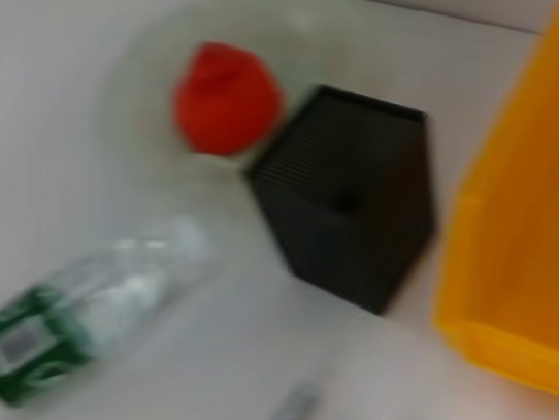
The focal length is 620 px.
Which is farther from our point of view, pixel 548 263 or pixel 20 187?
pixel 20 187

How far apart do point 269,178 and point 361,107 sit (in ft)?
0.221

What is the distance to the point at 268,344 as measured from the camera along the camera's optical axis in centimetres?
38.8

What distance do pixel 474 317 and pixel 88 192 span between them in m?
0.339

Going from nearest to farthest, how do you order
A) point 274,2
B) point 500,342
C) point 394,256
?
1. point 500,342
2. point 394,256
3. point 274,2

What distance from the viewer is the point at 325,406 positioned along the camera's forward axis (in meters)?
0.351

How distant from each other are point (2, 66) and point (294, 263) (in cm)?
48.1

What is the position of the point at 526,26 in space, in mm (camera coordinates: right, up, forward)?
(198, 147, 501)

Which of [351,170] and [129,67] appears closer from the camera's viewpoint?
[351,170]

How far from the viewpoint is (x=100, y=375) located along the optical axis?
1.341 ft

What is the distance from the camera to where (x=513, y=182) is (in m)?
0.318

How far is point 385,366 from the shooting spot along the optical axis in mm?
358

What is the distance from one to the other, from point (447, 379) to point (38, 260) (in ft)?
1.050

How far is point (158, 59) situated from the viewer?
535mm

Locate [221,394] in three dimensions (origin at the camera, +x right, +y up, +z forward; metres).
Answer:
(-0.035, -0.110, 0.376)

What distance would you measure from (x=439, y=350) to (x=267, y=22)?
0.330 m

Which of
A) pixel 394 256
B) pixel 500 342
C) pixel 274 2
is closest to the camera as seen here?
pixel 500 342

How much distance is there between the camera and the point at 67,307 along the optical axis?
16.45 inches

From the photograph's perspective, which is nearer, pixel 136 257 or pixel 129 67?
pixel 136 257

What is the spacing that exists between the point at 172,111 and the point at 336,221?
9.70 inches

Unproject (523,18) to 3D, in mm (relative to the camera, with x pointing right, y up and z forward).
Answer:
(194, 153, 497)

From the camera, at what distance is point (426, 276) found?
0.386 m

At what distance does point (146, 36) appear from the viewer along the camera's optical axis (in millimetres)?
589
